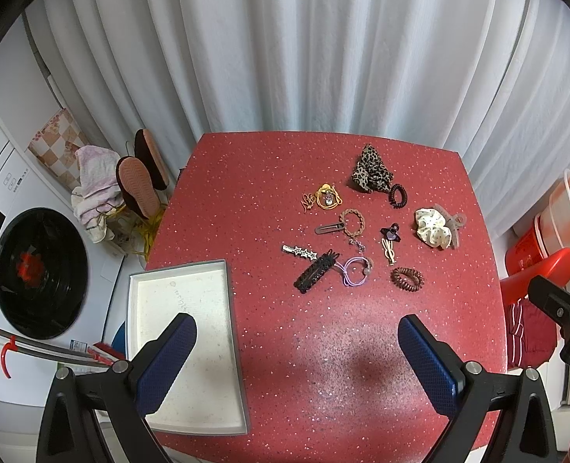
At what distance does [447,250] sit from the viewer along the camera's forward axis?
0.420 m

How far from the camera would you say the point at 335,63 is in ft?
1.559

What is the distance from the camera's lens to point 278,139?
0.607 meters

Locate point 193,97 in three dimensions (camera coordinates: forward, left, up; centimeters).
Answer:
(61.6, 27.8, 40.8)

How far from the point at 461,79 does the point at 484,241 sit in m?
0.405

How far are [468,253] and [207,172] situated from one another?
63.3 centimetres

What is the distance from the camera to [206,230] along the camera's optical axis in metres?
0.480

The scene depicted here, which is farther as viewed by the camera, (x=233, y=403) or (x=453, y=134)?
(x=453, y=134)

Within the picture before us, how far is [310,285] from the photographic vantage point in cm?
39.8

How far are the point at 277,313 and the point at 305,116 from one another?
1.878 feet

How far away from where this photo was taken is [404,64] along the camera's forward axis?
0.416m

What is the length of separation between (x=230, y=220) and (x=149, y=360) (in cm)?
42.7

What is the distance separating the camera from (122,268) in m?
1.060

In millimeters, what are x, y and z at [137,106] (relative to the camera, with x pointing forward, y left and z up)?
(613, 487, 418)

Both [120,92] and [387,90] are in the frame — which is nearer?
[387,90]

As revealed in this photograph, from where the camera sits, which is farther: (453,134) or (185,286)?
(453,134)

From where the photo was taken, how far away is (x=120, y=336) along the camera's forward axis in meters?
0.858

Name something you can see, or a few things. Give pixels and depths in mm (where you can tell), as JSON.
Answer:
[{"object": "star clip", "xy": [300, 251], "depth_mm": 433}, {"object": "brown coil tie", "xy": [407, 279]}, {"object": "red table", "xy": [332, 350], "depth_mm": 348}, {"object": "black clip", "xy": [315, 274], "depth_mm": 404}, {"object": "white tray", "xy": [205, 350], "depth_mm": 355}, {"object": "cream scrunchie", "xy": [433, 229], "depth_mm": 410}]
